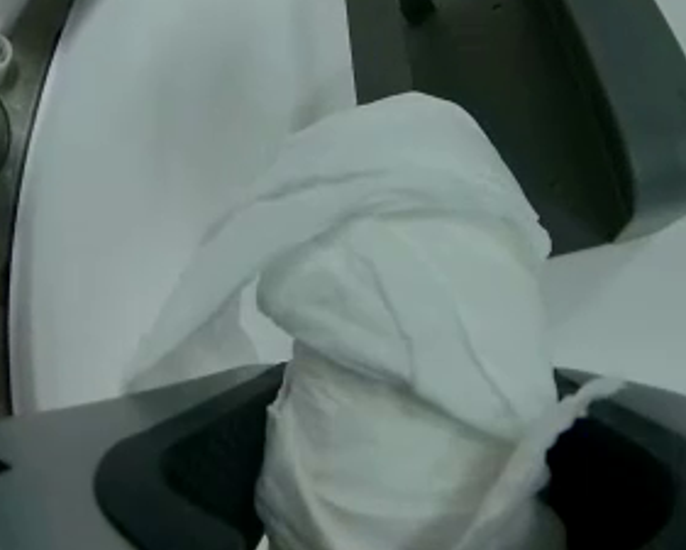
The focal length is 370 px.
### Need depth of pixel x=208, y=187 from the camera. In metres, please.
I'd estimate 0.269 m.

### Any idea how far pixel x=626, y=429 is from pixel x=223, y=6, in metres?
Roughly 0.400 m in a straight line.

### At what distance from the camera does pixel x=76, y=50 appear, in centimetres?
54.3 cm, roughly.

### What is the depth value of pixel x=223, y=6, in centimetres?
Approximately 28.9 cm.

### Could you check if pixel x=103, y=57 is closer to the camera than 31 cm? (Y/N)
N.

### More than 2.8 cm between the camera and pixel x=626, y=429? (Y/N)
Y.

